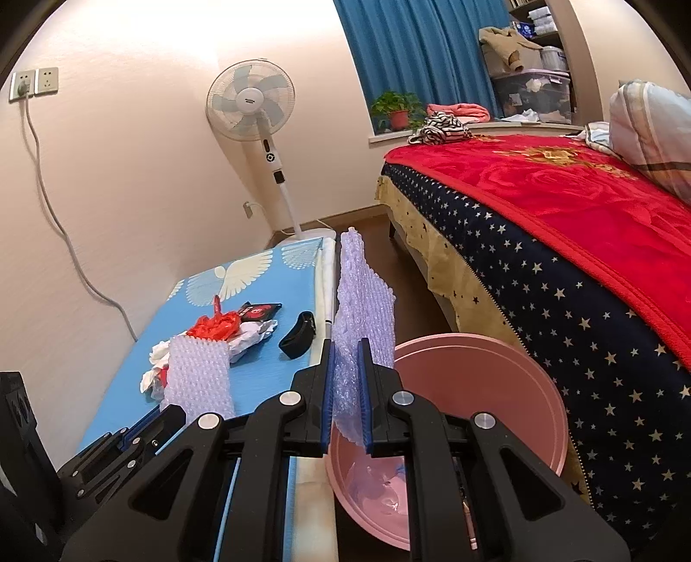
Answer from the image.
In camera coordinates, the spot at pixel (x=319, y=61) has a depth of 44.9 inches.
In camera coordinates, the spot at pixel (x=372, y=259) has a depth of 50.2 inches.
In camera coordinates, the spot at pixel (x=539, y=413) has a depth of 8.3 inches.
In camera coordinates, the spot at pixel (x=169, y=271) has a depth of 26.3 inches.
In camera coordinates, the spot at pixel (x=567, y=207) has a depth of 8.8 inches.
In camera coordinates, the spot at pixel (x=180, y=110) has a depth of 29.8 inches.
